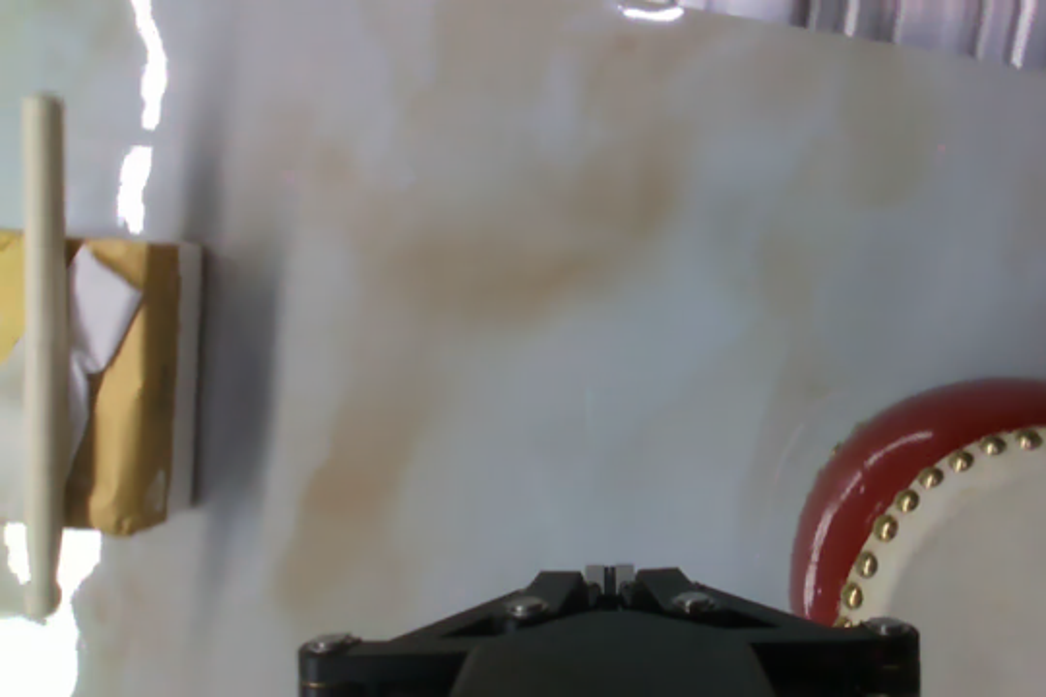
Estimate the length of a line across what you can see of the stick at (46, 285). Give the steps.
True span ≈ 21.3 cm
Edges: (46, 95), (46, 616)
Span in the image = 616 − 95 = 521 px
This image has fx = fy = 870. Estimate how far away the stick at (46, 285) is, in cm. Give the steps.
Distance from the camera = focal length × true span ÷ span in the image = 870 × 21.3 ÷ 521 = 35.6 cm
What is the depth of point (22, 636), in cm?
44.2
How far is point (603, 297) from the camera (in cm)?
41.5
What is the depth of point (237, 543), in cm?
43.3
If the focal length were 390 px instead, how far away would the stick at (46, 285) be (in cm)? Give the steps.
Distance from the camera = focal length × true span ÷ span in the image = 390 × 21.3 ÷ 521 = 15.9 cm
